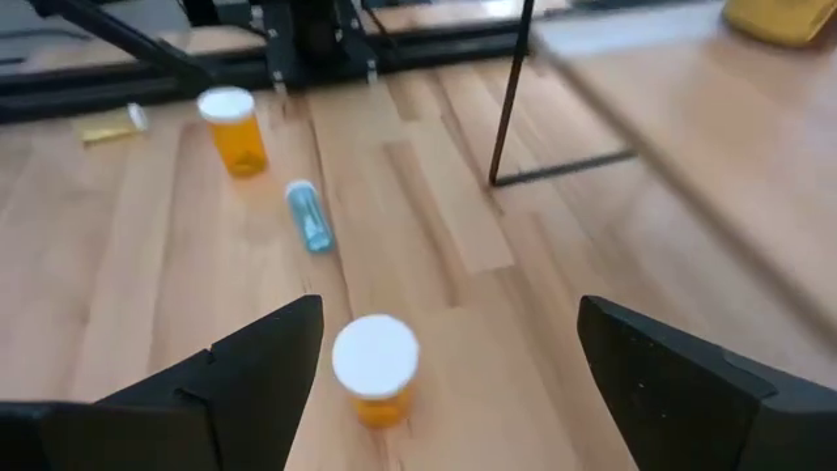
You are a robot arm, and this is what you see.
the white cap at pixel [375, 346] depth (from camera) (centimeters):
22
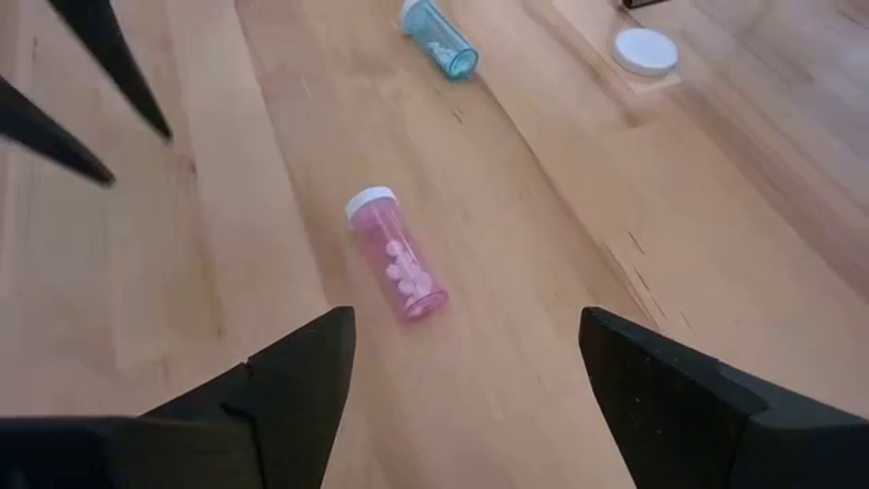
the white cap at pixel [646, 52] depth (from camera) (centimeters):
31
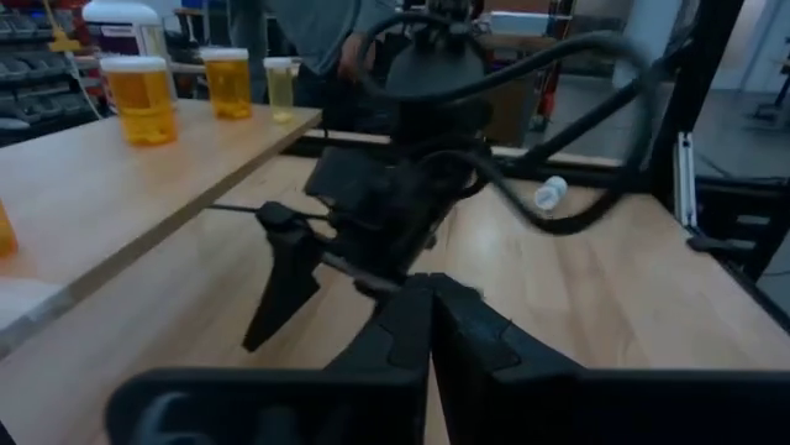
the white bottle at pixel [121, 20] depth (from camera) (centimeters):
37
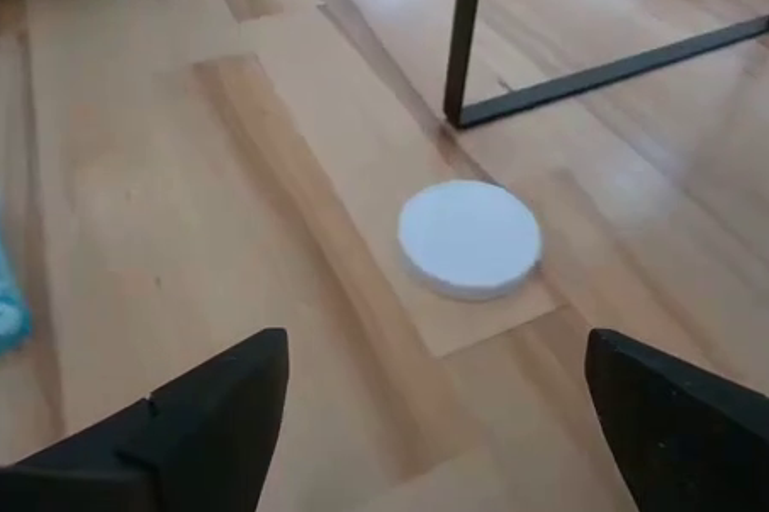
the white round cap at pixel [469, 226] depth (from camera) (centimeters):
18
